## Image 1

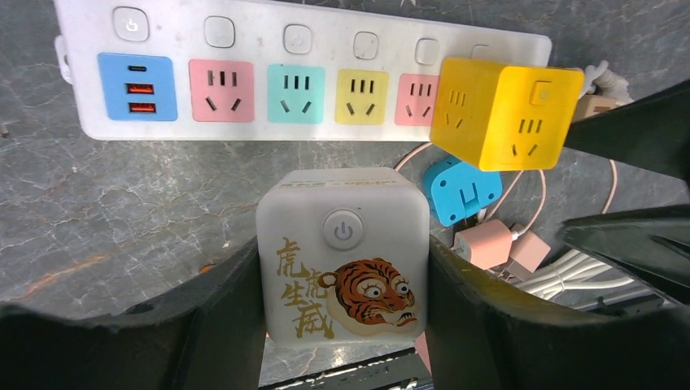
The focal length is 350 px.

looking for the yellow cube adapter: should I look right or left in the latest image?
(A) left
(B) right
(B)

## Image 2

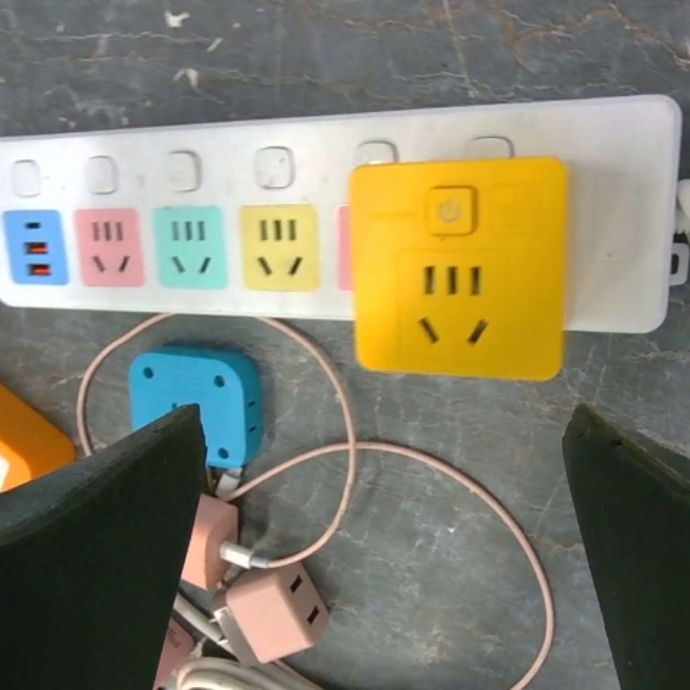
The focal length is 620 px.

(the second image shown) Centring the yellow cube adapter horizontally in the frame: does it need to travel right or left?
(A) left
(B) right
(A)

